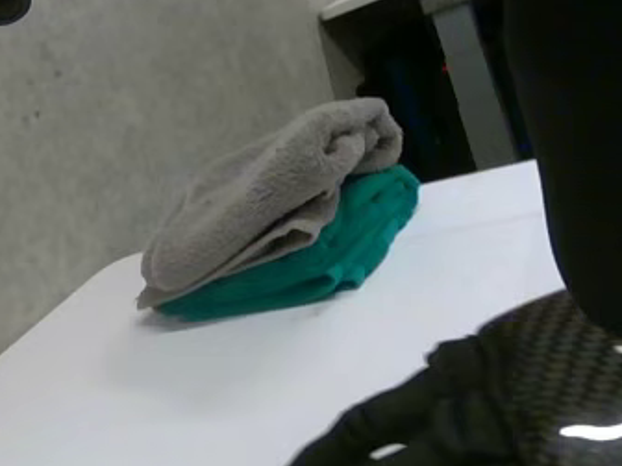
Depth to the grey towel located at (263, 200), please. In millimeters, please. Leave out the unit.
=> 529
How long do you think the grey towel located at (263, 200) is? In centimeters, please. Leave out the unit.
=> 24.5
